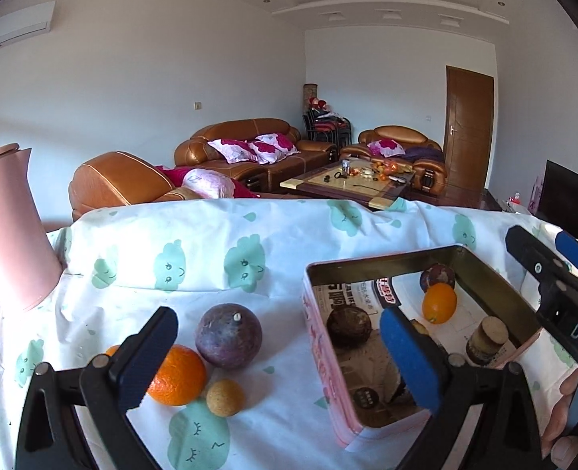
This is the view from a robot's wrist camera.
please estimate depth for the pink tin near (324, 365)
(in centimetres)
14.1cm
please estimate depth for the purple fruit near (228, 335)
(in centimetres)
14.8cm
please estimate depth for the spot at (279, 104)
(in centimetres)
356.5cm
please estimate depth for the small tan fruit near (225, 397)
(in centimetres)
12.5cm
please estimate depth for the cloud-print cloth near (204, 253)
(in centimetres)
25.5cm
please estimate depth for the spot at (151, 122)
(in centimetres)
198.8cm
